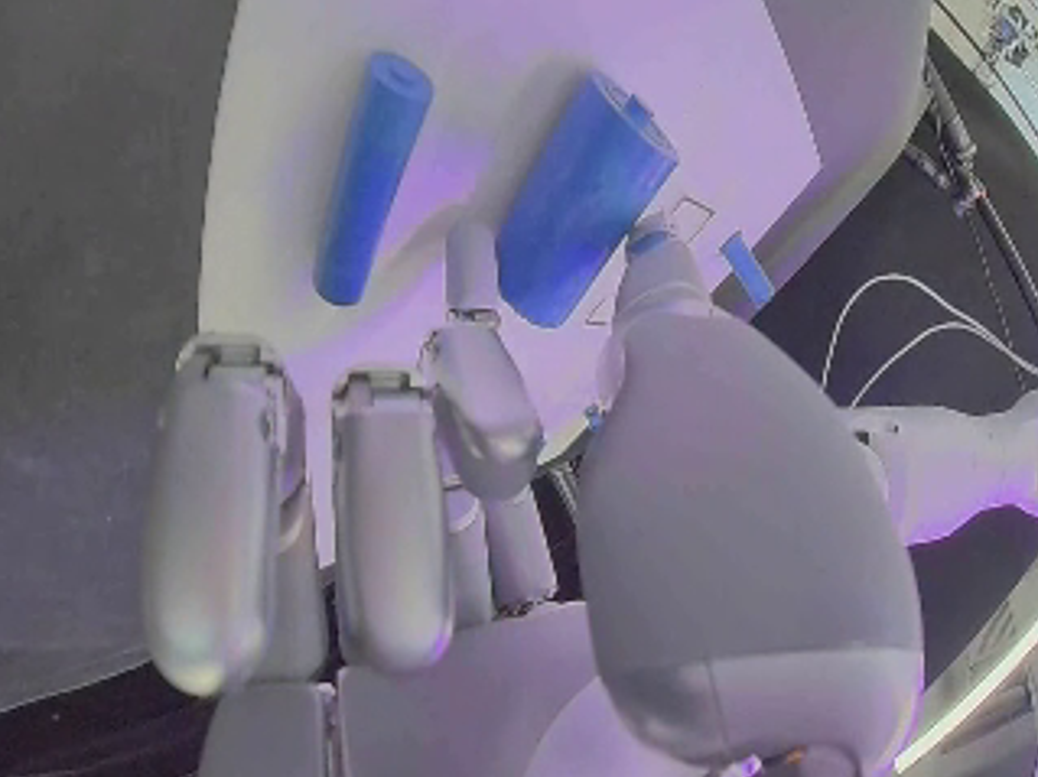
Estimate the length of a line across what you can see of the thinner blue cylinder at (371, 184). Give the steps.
Actual span ≈ 4.9 cm
Edges: (340, 302), (404, 60)
Span in pixels = √((404 − 340)² + (302 − 60)²) = 250 px
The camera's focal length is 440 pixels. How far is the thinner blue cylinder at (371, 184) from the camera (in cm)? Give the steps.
Distance = focal length × actual span ÷ span in pixels = 440 × 4.9 ÷ 250 = 8.6 cm
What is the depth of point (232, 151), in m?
0.072
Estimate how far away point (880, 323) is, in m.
0.633
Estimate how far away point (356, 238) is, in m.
0.091
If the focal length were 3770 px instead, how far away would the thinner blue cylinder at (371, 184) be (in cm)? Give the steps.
Distance = focal length × actual span ÷ span in pixels = 3770 × 4.9 ÷ 250 = 73.9 cm
